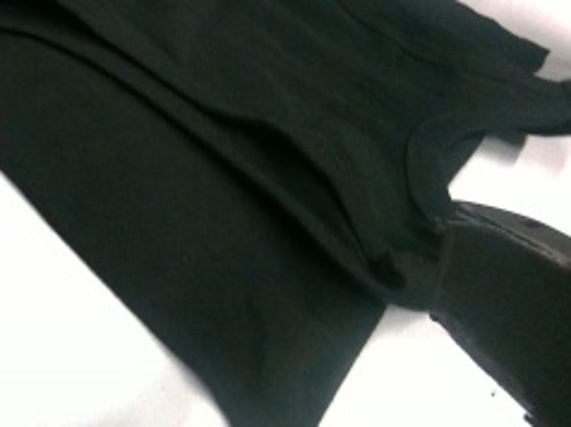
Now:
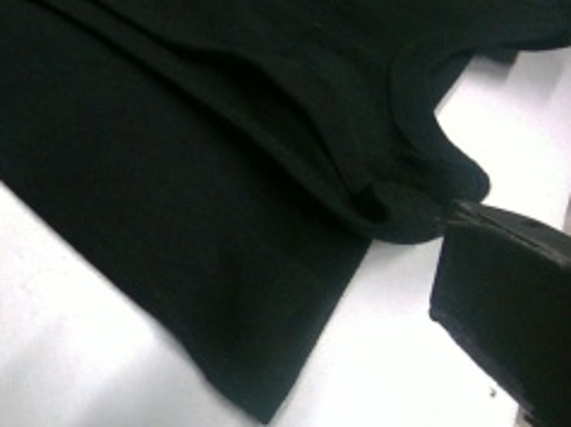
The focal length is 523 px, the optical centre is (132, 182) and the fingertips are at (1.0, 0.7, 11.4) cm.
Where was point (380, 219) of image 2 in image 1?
[396, 286]
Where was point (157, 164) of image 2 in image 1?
[190, 218]
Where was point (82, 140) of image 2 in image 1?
[123, 191]
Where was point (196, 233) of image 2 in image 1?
[224, 285]
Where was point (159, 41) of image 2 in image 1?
[196, 106]
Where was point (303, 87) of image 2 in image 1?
[327, 158]
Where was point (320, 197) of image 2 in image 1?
[341, 262]
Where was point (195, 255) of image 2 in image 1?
[222, 305]
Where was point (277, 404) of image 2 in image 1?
out of view
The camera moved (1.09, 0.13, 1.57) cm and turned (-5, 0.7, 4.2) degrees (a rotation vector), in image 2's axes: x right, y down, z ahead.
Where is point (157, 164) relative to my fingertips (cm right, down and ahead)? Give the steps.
Same point in image 1: (190, 218)
Lens distortion: small
Without the rotation = (190, 218) rotated by (5, -0.7, -4.2) degrees = (184, 168)
Parallax in x = 184 - 157 = 27 px
Pixels from centre = 184 - 132 = 52 px
Depth = (focal length × move right - pixels from centre × move ahead) / parallax = (523 × 1.09 - 52 × 1.57) / 27 = (570.07 - 81.64) / 27 = 488.43 / 27 = 18.1 cm
Right of the camera = (x - centre x) × depth / focal length = (157 - 132) × 18.1 / 523 = 0.9 cm
Down from the camera = (y - centre y) × depth / focal length = (164 - 182) × 18.1 / 523 = -0.6 cm
From the fingertips = (right, down, depth) - fingertips = (0.9, -0.6, 18.1) - (1.0, 0.7, 11.4) = (-0.1, -1.3, 6.7) cm
Is that point where the fingertips would close? no
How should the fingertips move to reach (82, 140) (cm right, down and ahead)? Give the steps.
Same point in image 1: (123, 191)
Lens distortion: small
Without the rotation = (123, 191) rotated by (5, -0.7, -4.2) degrees = (116, 146)
Parallax in x = 116 - 82 = 34 px
Pixels from centre = 116 - 132 = -16 px
Depth = (focal length × move right - pixels from centre × move ahead) / parallax = (523 × 1.09 - (-16) × 1.57) / 34 = (570.07 - (-25.12)) / 34 = 595.19 / 34 = 17.5 cm
Right of the camera = (x - centre x) × depth / focal length = (82 - 132) × 17.5 / 523 = -1.7 cm
Down from the camera = (y - centre y) × depth / focal length = (140 - 182) × 17.5 / 523 = -1.4 cm
From the fingertips = (right, down, depth) - fingertips = (-1.7, -1.4, 17.5) - (1.0, 0.7, 11.4) = (-2.7, -2.1, 6.1) cm
Is that point where the fingertips would close? no
